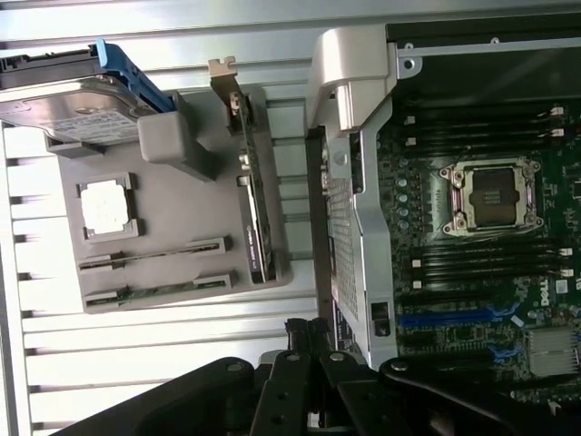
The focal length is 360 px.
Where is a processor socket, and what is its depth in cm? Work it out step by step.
Position in the image: (491, 191)
Edges: (451, 199), (534, 195)
Span in the image = √((534 - 451)² + (199 - 195)²) = 83 px
Real span ≈ 8.4 cm
Depth = focal length · real span / span in the image = 360 · 8.4 / 83 = 36.4 cm
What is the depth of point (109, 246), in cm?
36.1
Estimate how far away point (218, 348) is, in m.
0.374
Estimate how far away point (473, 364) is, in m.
0.357
